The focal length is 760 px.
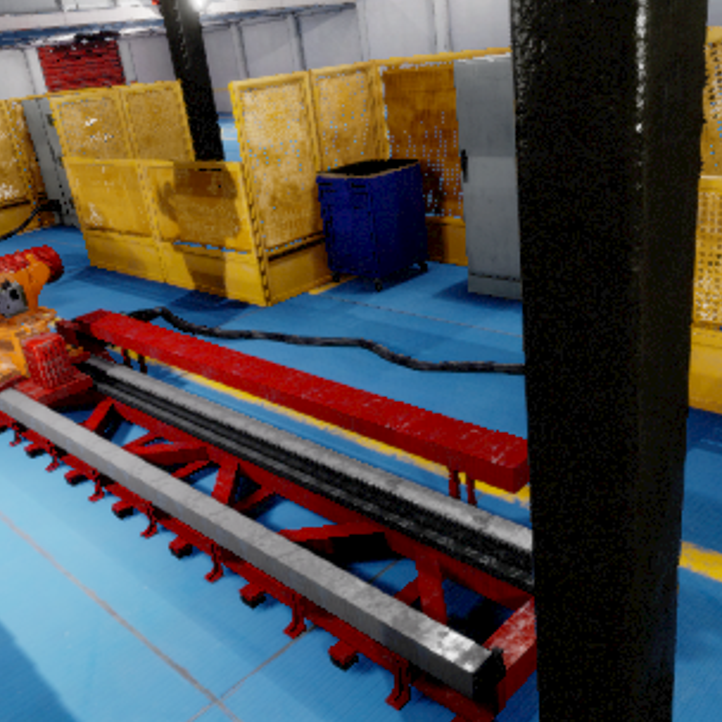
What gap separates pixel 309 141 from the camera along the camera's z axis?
806 cm

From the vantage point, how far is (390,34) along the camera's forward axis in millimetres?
28416

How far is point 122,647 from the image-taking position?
11.8 feet

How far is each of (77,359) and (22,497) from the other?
1394 mm

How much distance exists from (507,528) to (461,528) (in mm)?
309

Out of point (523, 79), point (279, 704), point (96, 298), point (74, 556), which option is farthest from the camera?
point (96, 298)

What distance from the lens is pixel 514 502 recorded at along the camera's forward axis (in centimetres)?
426

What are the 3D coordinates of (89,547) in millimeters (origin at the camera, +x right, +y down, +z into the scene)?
(-1555, 1070, 4372)

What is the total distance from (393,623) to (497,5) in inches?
1014

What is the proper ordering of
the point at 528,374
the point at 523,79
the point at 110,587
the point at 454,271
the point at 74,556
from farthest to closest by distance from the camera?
1. the point at 454,271
2. the point at 74,556
3. the point at 110,587
4. the point at 528,374
5. the point at 523,79

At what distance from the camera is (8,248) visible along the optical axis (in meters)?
12.7

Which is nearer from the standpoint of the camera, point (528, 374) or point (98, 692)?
point (528, 374)

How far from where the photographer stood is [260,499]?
14.7ft

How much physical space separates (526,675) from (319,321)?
485 centimetres

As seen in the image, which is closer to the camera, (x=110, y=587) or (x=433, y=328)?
(x=110, y=587)

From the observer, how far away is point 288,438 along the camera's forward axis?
447 cm

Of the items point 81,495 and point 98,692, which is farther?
point 81,495

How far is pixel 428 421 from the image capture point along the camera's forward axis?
397 centimetres

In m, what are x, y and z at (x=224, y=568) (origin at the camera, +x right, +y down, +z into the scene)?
(-0.72, 1.10, 4.03)

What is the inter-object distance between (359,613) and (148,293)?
6.81m

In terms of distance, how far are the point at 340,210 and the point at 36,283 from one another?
326 cm

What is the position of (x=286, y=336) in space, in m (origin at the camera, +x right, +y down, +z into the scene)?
(-0.68, -0.23, 6.99)

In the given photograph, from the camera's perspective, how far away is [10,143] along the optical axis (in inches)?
533
